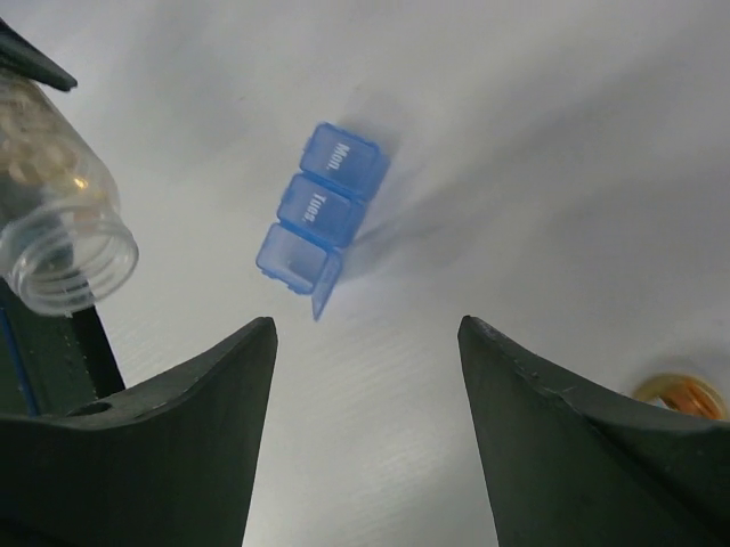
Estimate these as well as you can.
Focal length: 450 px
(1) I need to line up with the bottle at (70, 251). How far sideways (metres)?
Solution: It's 0.087 m to the left.
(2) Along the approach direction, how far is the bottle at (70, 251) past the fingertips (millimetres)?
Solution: I'd say 7 mm.
